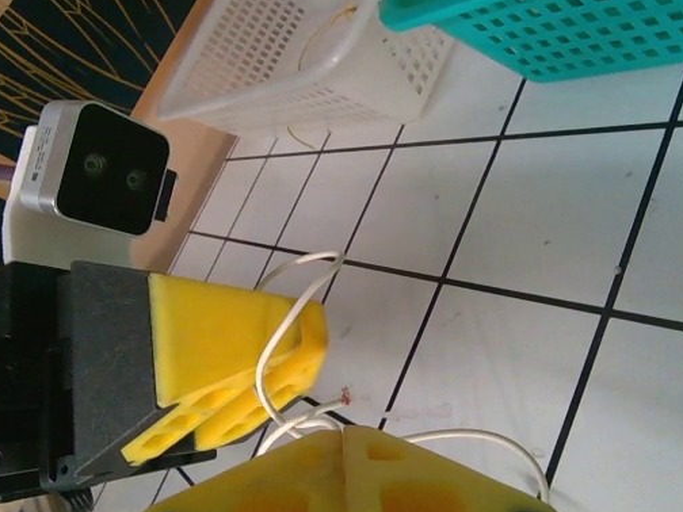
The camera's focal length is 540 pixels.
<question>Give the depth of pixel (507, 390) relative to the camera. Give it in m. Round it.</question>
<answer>About 0.26 m.</answer>
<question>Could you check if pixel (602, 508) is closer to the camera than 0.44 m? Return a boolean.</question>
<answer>True</answer>
